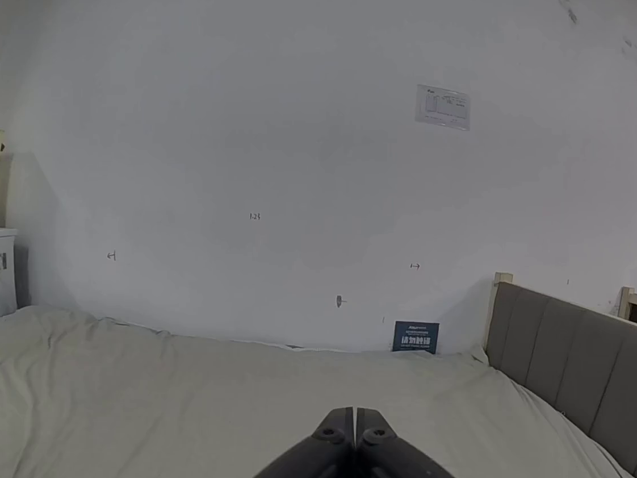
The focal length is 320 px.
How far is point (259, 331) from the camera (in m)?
1.160
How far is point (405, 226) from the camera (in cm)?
117.0
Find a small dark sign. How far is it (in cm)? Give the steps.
Pixel: (412, 335)
Opposite edges: (394, 335), (437, 338)
Apparent span = sqrt((437 - 394)^2 + (338 - 335)^2) = 43 px
Actual span: about 17.1 cm
Distance = focal length * actual span / apparent span = 320 * 17.1 / 43 = 127.3 cm
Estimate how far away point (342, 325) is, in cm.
118.7
